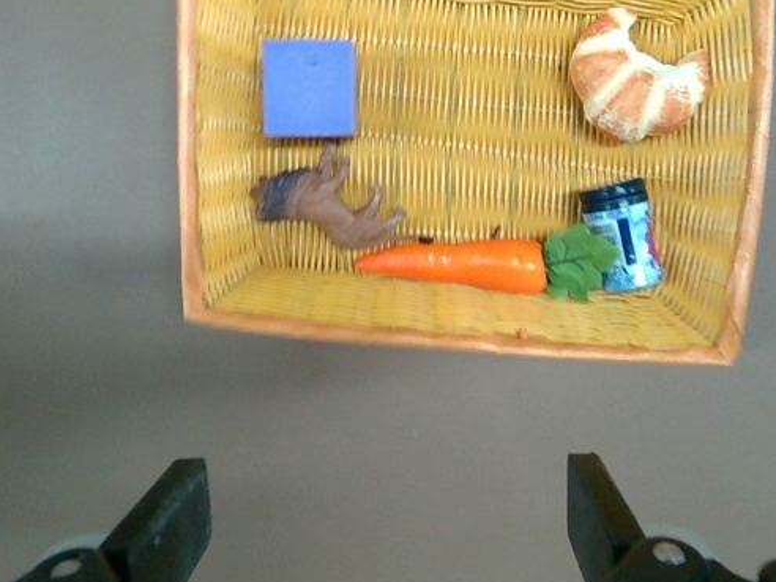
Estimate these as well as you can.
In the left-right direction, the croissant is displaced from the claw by 6.1 inches right.
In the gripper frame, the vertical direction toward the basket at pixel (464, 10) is up.
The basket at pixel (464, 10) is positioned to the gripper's right.
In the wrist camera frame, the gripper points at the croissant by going up.
